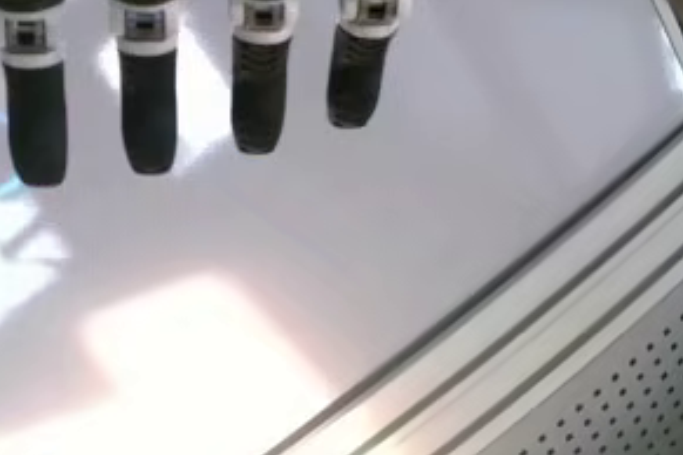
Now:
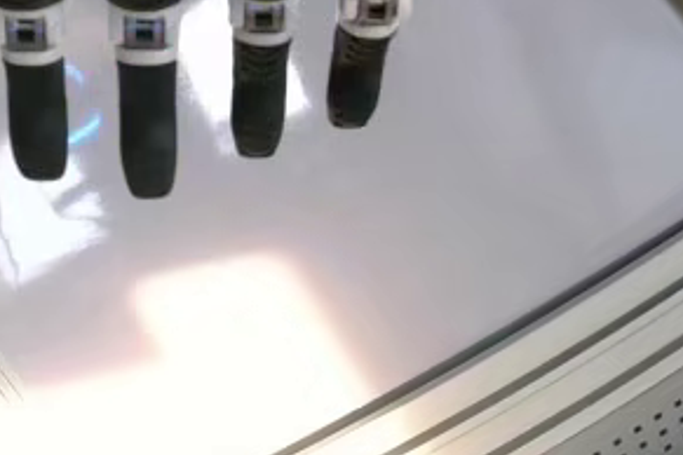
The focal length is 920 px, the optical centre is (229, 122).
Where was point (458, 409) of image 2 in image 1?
[423, 394]
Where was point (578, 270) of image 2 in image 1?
[514, 248]
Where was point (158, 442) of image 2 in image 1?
out of view
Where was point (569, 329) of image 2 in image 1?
[513, 306]
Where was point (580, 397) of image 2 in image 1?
[536, 370]
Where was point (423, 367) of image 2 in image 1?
[377, 362]
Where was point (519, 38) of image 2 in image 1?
[423, 33]
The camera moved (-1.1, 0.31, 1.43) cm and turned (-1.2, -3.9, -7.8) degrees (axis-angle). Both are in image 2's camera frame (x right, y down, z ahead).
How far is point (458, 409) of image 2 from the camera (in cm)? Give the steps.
Same point in image 1: (423, 394)
Lens distortion: too large to triangulate
Depth ≈ 64.8 cm
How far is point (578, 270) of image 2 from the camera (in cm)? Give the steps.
Same point in image 1: (514, 248)
Lens distortion: too large to triangulate
Depth ≈ 63.9 cm
